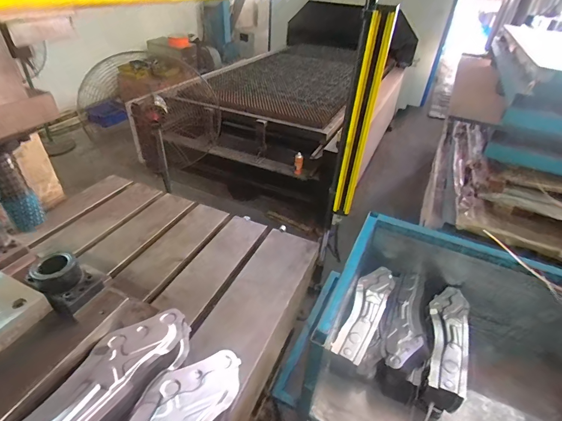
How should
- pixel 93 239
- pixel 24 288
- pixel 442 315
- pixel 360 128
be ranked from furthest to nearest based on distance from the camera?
pixel 442 315 → pixel 93 239 → pixel 360 128 → pixel 24 288

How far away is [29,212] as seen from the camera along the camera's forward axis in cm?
49.8

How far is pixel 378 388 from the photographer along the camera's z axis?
3.474 feet

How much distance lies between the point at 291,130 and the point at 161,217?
6.704 ft

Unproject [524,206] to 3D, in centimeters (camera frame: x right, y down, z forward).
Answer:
(133.6, -2.2, 173.6)

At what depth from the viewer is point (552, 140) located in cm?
150.7

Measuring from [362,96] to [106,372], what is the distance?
792 millimetres

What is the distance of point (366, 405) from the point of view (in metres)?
1.02

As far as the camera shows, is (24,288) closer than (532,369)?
Yes

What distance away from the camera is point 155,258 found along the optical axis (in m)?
0.94

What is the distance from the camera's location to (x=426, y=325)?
3.633ft

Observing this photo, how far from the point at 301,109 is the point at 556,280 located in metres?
2.18

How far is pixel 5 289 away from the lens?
0.55m

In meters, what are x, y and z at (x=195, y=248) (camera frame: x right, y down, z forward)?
(-0.259, 0.116, 0.964)

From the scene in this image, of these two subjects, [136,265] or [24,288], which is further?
[136,265]

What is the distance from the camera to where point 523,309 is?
1218 millimetres

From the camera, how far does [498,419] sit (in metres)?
1.03

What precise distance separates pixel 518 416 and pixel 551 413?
127 millimetres

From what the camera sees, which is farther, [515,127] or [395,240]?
[515,127]

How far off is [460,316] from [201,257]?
3.040ft

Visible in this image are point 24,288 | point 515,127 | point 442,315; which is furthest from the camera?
point 515,127

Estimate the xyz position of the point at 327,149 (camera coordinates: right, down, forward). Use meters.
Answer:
(0.335, -0.447, 2.301)

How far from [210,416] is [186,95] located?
8.596ft
